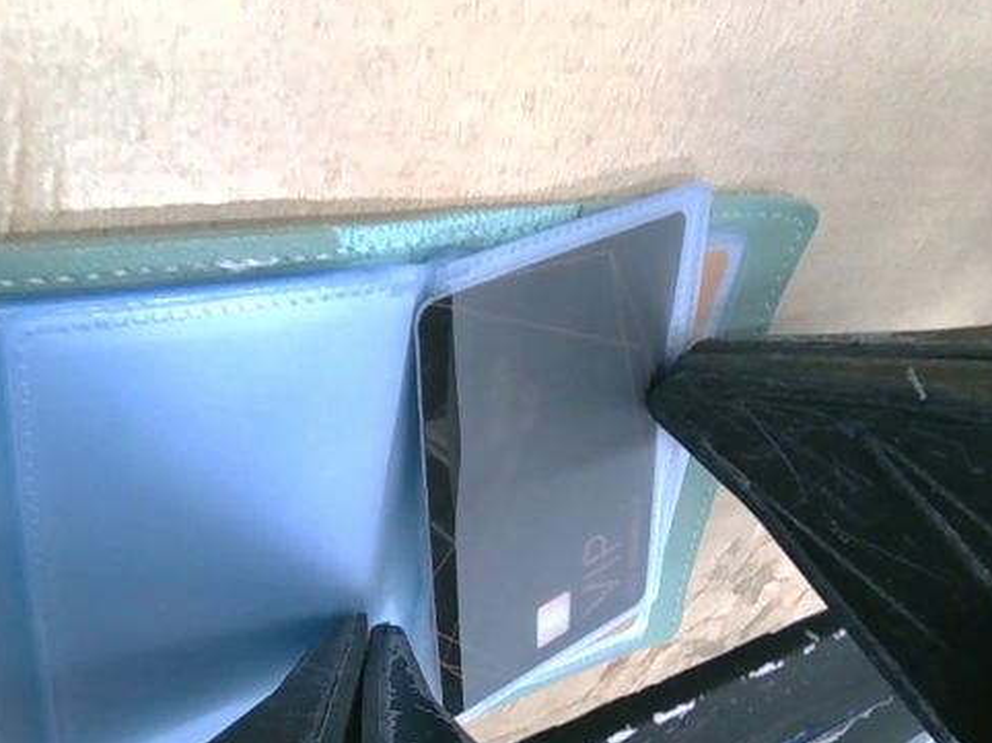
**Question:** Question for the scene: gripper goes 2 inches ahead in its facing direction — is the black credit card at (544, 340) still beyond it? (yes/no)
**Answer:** no

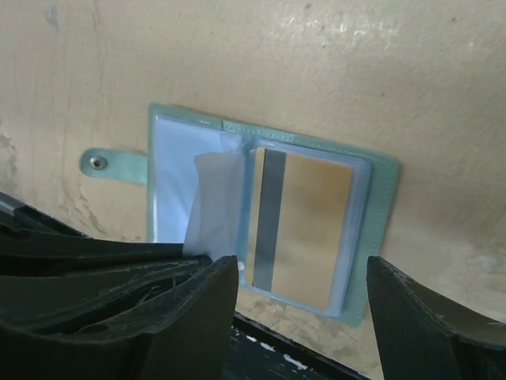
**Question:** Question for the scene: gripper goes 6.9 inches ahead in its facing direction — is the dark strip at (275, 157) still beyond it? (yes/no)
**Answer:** no

